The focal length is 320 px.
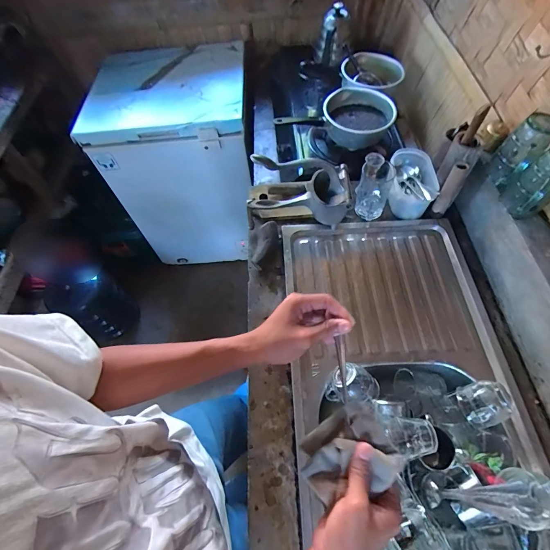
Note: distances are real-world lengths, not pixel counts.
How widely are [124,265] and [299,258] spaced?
1.261 metres

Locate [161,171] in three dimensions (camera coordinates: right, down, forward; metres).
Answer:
(-0.448, -0.409, 1.255)

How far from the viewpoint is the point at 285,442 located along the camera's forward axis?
539mm

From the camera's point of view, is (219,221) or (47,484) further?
(219,221)

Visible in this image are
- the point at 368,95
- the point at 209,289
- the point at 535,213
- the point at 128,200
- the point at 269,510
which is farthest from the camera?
the point at 209,289

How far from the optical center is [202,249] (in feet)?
5.518

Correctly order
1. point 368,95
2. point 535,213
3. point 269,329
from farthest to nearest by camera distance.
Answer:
point 368,95 > point 535,213 > point 269,329

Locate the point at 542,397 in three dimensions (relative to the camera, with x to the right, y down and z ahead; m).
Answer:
(0.472, 0.217, 0.561)

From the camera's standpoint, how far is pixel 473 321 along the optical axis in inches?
26.03

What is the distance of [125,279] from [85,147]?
73.2cm

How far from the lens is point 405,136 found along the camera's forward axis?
107.7 centimetres

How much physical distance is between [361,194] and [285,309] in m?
0.505

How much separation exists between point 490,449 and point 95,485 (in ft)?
1.913

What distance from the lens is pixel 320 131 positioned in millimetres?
948

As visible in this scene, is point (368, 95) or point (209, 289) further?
point (209, 289)

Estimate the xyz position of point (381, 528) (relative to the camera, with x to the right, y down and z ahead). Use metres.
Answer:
(0.109, 0.259, 0.325)

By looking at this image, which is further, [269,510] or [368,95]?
[368,95]

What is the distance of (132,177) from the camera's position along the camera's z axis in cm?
128.7

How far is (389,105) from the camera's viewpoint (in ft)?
2.826

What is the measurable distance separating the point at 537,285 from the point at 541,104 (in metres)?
0.385

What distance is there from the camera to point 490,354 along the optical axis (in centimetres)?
61.6

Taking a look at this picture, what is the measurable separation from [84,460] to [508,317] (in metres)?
0.724

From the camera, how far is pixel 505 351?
61.5 centimetres
